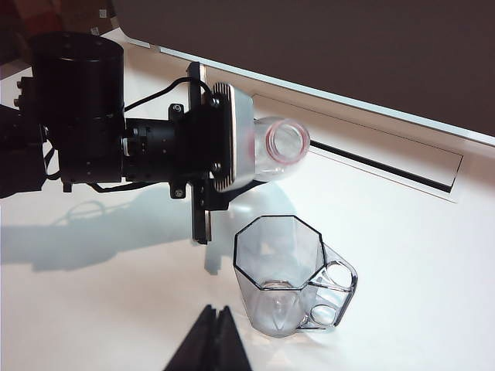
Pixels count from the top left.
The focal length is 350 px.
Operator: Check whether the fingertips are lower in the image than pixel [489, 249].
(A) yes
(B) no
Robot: A
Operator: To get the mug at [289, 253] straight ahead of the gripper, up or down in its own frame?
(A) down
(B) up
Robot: A
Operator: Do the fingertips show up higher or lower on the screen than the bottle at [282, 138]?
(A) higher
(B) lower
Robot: B
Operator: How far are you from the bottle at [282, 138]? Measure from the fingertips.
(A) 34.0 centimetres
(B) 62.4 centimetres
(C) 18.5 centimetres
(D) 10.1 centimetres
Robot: C
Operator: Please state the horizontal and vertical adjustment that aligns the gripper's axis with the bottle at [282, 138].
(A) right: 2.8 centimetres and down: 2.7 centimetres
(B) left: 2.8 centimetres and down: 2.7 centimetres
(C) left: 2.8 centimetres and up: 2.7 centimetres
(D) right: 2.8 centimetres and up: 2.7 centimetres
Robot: A
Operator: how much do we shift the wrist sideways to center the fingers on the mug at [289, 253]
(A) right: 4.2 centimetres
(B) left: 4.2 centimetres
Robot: A
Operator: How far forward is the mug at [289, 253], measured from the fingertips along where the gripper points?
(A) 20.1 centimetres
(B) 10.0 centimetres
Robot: A
